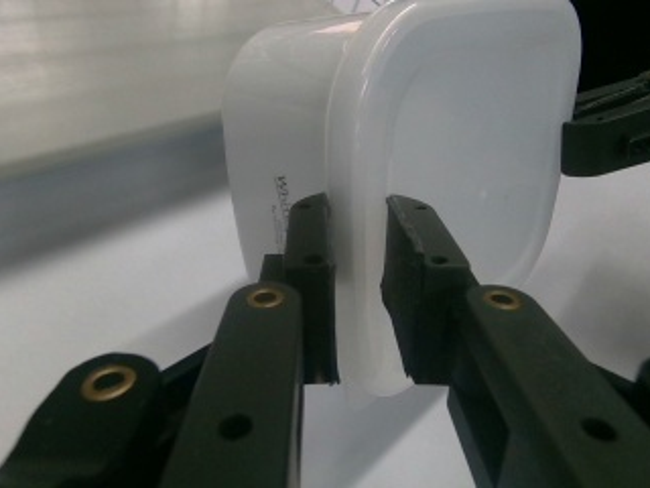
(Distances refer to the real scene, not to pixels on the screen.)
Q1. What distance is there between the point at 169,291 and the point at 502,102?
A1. It comes to 152 mm.

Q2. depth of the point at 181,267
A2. About 200 mm from the camera.

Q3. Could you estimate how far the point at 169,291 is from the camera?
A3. 191 mm, roughly.

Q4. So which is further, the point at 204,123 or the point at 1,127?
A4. My answer is the point at 204,123.

